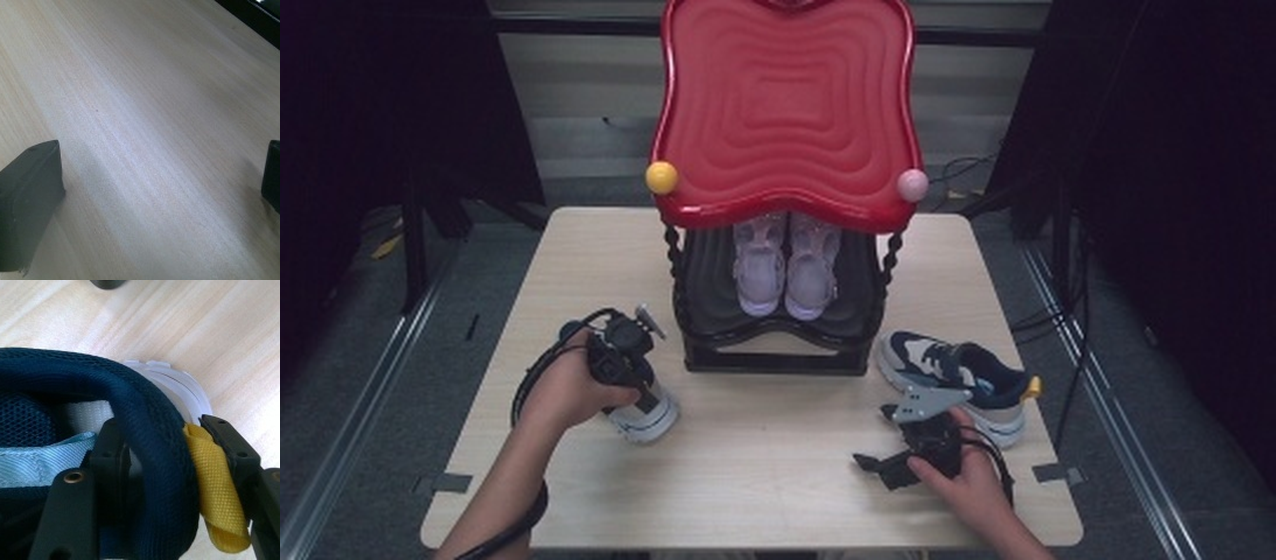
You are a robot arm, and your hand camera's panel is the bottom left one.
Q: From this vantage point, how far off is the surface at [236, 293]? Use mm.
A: Approx. 158 millimetres.
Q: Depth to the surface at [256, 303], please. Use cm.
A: Approx. 15.9 centimetres.
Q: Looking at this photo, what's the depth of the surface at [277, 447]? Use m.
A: Approx. 0.170 metres.
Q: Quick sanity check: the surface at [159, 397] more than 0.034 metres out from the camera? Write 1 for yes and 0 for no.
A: 1
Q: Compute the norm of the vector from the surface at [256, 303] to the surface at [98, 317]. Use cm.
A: Approx. 9.9 centimetres.
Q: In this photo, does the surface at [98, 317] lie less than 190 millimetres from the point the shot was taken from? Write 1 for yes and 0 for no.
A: 1
